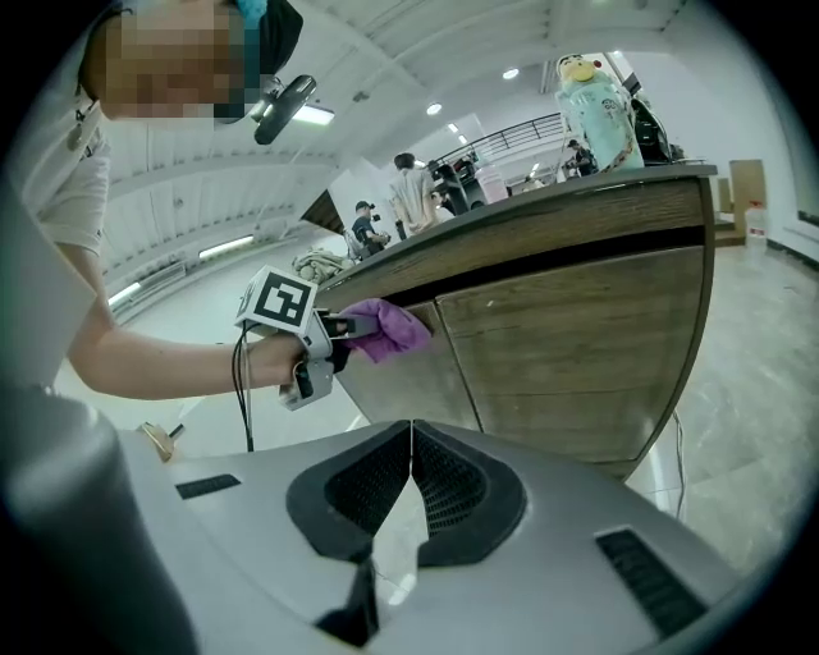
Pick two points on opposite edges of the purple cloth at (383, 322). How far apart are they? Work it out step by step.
Real size: about 10.1 cm
Edge pixels: (376, 299), (394, 355)
Apparent size = sqrt((394 - 376)^2 + (355 - 299)^2) = 59 px
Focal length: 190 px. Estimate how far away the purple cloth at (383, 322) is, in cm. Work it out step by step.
Distance from the camera = focal length * real size / apparent size = 190 * 10.1 / 59 = 32.5 cm
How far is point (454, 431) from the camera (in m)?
0.09
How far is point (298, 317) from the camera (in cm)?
19.3
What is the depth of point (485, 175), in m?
0.44
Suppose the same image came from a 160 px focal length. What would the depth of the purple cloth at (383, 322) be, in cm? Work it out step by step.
Distance from the camera = focal length * real size / apparent size = 160 * 10.1 / 59 = 27.4 cm
